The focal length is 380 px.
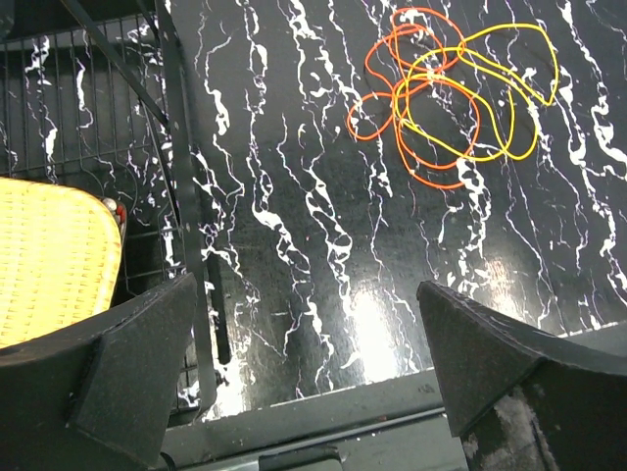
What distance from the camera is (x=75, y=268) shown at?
0.313 meters

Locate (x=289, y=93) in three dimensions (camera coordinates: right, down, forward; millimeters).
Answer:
(-28, -158, 414)

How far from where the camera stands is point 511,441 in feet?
0.277

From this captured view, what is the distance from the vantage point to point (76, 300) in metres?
0.307

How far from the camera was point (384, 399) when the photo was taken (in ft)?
1.178

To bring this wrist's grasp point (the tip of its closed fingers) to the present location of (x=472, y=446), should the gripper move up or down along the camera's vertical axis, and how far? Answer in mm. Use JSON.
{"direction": "down", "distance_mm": 38}

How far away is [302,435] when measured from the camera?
0.356 metres

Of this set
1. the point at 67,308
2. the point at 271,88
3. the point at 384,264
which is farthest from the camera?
the point at 271,88

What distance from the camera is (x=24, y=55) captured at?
16.01 inches

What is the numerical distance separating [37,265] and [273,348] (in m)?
0.213

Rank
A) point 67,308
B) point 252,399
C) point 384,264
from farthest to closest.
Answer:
1. point 384,264
2. point 252,399
3. point 67,308

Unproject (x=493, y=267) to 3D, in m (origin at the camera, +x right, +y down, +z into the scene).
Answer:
(0.181, 0.029, 0.386)

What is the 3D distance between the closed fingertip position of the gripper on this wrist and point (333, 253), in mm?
233

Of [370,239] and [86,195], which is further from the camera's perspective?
[370,239]

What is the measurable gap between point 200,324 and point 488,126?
0.360 m

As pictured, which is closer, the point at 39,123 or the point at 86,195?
the point at 86,195

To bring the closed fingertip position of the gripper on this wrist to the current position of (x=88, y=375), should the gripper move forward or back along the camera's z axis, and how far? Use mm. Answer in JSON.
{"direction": "back", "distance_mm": 76}

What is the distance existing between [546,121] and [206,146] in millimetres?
375

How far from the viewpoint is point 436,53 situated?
43.4cm

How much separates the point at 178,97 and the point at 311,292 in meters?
0.227

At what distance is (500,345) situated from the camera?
3.54 inches

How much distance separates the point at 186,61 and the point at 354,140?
20.4cm

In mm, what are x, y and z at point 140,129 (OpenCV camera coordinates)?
(-182, -115, 396)

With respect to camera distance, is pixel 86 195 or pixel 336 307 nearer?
pixel 86 195

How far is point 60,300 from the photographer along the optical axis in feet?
1.009

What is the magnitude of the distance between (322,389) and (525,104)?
0.378m

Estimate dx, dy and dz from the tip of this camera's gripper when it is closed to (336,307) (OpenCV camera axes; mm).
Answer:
(23, 47, 221)
